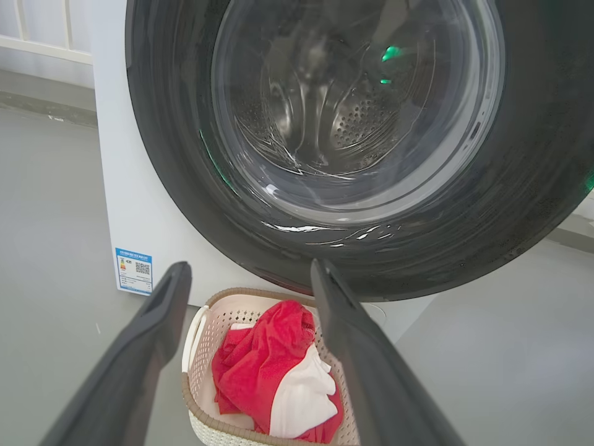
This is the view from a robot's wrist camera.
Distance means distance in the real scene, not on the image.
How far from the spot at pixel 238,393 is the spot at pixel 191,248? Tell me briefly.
That's roughly 249 mm.
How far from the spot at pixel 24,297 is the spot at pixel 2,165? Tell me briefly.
That's roughly 436 mm.
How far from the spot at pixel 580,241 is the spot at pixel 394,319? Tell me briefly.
That's roughly 1507 mm.
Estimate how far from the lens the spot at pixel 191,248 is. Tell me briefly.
507 mm or so.
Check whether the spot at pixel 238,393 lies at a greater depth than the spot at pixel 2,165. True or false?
False
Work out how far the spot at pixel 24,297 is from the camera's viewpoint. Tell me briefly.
Roughly 467 mm from the viewpoint.
